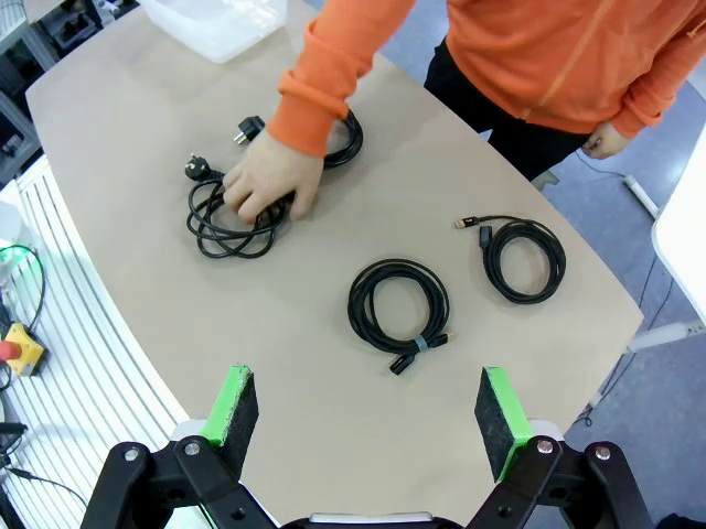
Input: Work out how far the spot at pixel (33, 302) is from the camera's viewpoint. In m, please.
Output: approximately 0.640 meters
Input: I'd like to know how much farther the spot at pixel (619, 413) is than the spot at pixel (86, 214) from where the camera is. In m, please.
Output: approximately 0.794 meters
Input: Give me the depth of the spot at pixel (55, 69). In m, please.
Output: approximately 0.638 meters
